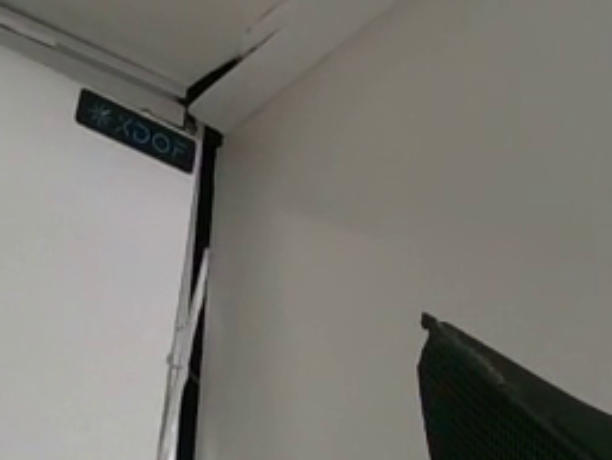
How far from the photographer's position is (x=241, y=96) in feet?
2.61

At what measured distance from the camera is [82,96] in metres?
0.72

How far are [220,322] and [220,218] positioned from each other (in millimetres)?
100

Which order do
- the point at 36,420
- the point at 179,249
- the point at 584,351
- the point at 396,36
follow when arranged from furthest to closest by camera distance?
the point at 179,249 > the point at 396,36 > the point at 36,420 > the point at 584,351

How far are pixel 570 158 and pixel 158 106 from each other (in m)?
0.38

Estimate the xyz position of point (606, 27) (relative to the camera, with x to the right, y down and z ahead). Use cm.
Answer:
(16.0, -10.9, 52.8)

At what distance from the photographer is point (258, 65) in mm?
761

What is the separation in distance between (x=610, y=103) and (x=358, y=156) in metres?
0.20

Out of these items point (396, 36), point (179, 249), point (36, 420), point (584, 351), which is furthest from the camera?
point (179, 249)

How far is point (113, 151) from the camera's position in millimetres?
722

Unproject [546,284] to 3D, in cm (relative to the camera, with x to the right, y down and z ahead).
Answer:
(12.4, 2.9, 50.8)

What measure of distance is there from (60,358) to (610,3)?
16.00 inches

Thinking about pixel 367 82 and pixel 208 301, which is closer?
pixel 367 82

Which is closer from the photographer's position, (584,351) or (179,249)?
(584,351)

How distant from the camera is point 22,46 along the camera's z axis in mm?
711

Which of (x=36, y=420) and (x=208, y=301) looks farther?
(x=208, y=301)

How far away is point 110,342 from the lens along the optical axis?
2.170ft

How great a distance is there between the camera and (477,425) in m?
0.12

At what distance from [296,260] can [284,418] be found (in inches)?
4.62

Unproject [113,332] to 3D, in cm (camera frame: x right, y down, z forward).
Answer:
(-14.0, 7.4, 66.4)

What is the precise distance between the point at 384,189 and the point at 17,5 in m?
0.33

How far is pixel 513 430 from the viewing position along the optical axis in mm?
112

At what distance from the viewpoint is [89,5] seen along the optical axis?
71.9 centimetres
